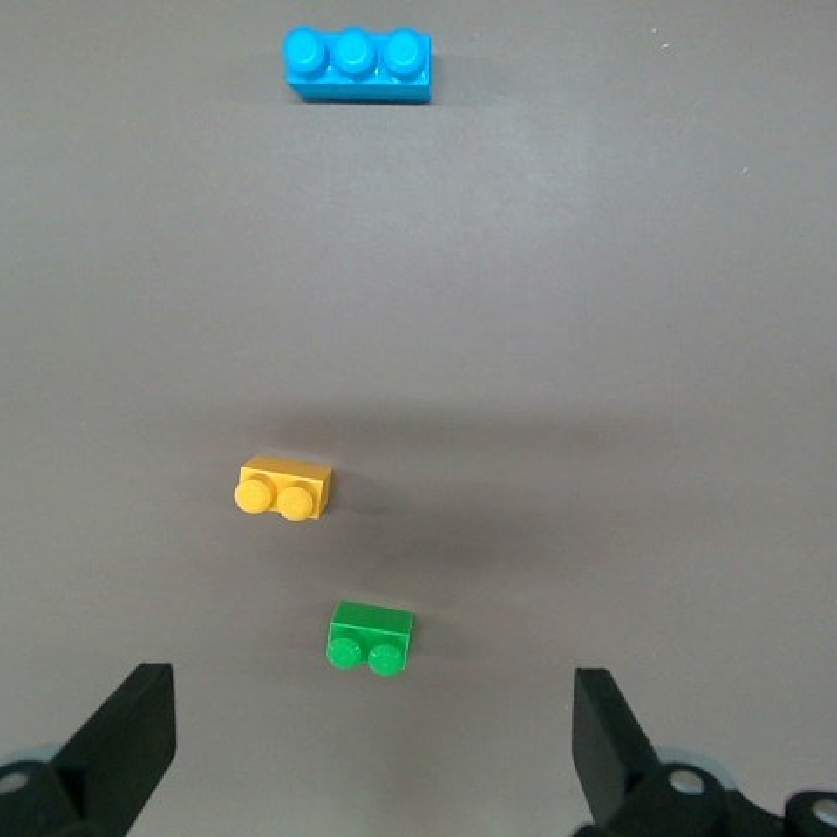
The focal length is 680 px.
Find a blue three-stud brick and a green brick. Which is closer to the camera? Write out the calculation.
Blue three-stud brick: pixel (354, 65), depth ~ 42.7 cm
Green brick: pixel (370, 635), depth ~ 52.2 cm
Comparison: 42.7 < 52.2
Answer: blue three-stud brick
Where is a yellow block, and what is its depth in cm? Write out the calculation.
Position in the image: (285, 487)
Edge pixels: (239, 481), (326, 496)
Apparent size = sqrt((326 - 239)**2 + (496 - 481)**2) = 88 px
Actual size ~ 6.4 cm
Depth = focal length * actual size / apparent size = 680 * 6.4 / 88 = 49.5 cm
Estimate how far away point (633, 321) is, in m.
0.501
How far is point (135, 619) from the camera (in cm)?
57.3
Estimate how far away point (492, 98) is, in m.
0.473
